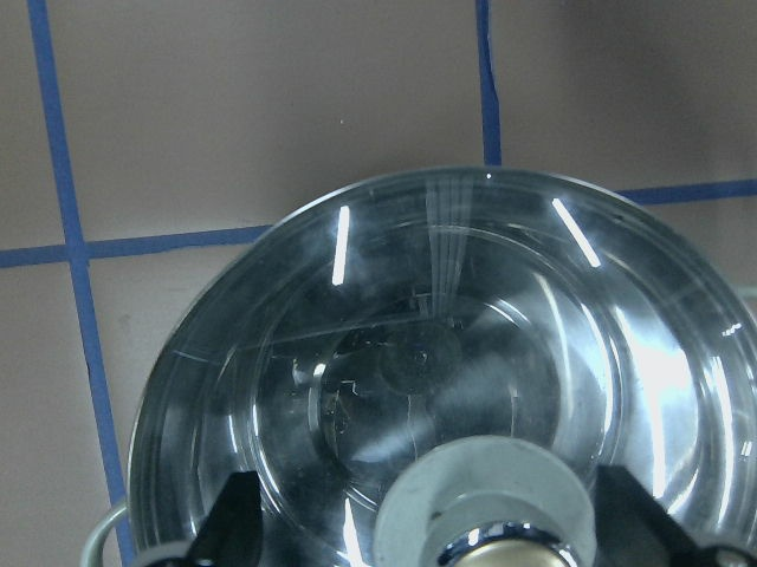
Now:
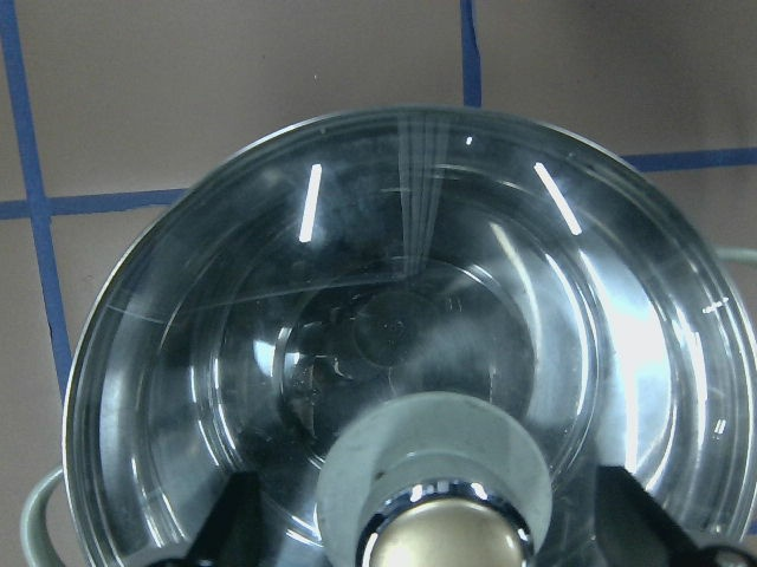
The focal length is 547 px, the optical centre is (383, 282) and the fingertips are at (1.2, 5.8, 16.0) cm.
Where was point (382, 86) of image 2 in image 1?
[406, 130]
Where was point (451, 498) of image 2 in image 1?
[508, 540]
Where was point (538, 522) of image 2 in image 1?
[585, 556]
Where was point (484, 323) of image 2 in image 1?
[510, 353]
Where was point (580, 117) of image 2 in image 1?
[592, 154]
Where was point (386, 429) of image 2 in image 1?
[440, 472]
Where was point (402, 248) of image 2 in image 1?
[431, 286]
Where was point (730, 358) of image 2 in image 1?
[752, 381]
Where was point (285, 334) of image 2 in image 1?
[320, 371]
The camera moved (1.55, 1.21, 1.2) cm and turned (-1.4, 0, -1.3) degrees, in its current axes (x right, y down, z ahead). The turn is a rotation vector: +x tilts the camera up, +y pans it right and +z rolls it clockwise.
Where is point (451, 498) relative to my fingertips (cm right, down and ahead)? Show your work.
In image 1: (508, 540)
Lens distortion: small
With the camera's turn undone = (508, 540) rotated by (1.4, 0, 1.3) degrees = (501, 527)
Parallax in x = 501 - 451 = 50 px
Pixels from centre = 501 - 383 = 118 px
Depth = (focal length × move right - pixels from centre × move ahead) / parallax = (547 × 1.55 - 118 × 1.2) / 50 = (847.85 - 141.6) / 50 = 706.25 / 50 = 14.1 cm
Right of the camera = (x - centre x) × depth / focal length = (451 - 383) × 14.1 / 547 = 1.8 cm
Down from the camera = (y - centre y) × depth / focal length = (498 - 282) × 14.1 / 547 = 5.6 cm
From the fingertips = (right, down, depth) - fingertips = (1.8, 5.6, 14.1) - (1.2, 5.8, 16.0) = (0.6, -0.2, -1.9) cm
If I closed now, would that point be between the fingertips? yes
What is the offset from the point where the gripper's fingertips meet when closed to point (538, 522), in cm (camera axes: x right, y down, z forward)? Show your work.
In image 1: (585, 556)
Lens distortion: small
With the camera's turn undone = (585, 556) rotated by (1.4, 0, 1.3) degrees = (577, 544)
Parallax in x = 577 - 538 = 39 px
Pixels from centre = 577 - 383 = 194 px
Depth = (focal length × move right - pixels from centre × move ahead) / parallax = (547 × 1.55 - 194 × 1.2) / 39 = (847.85 - 232.8) / 39 = 615.05 / 39 = 15.8 cm
Right of the camera = (x - centre x) × depth / focal length = (538 - 383) × 15.8 / 547 = 4.5 cm
Down from the camera = (y - centre y) × depth / focal length = (522 - 282) × 15.8 / 547 = 6.9 cm
From the fingertips = (right, down, depth) - fingertips = (4.5, 6.9, 15.8) - (1.2, 5.8, 16.0) = (3.3, 1.1, -0.2) cm
If I closed now, would that point be between the fingertips? maybe
